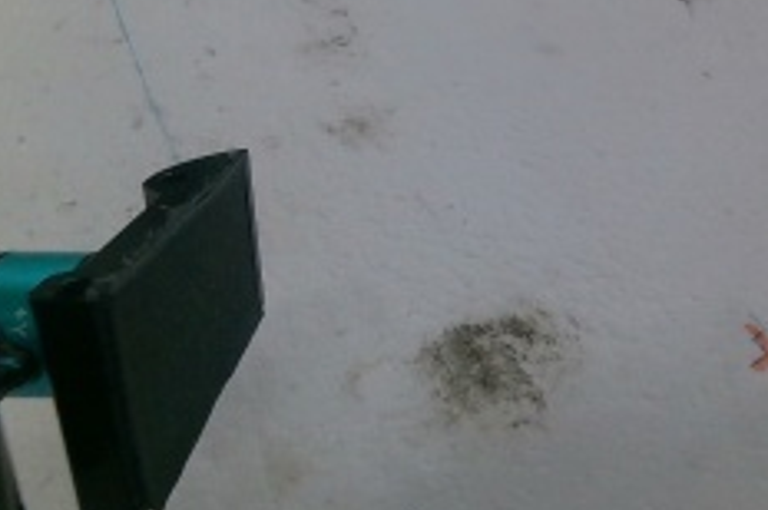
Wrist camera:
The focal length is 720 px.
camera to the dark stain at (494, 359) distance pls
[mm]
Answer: ~141 mm
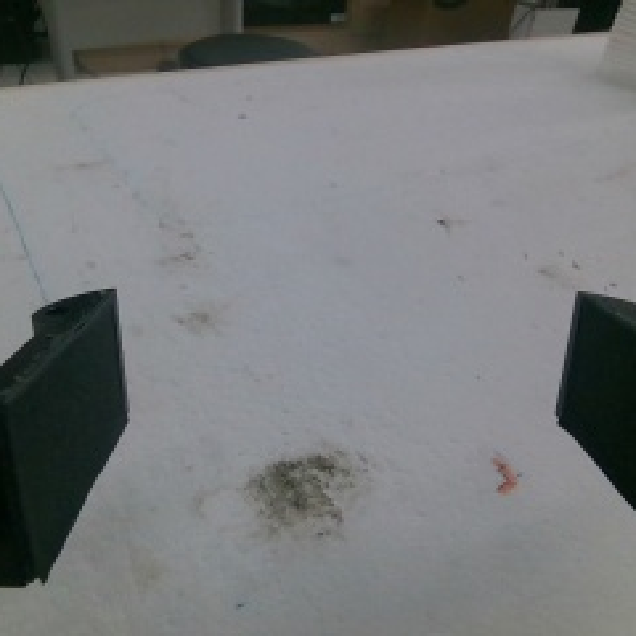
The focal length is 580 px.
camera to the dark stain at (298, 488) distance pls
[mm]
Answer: ~150 mm
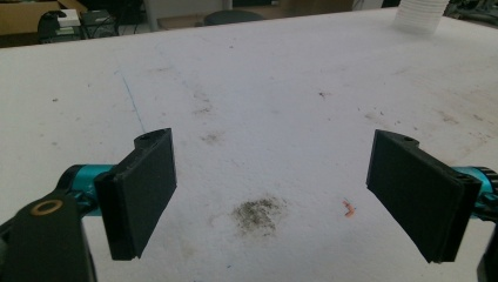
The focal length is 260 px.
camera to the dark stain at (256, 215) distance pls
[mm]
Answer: ~147 mm
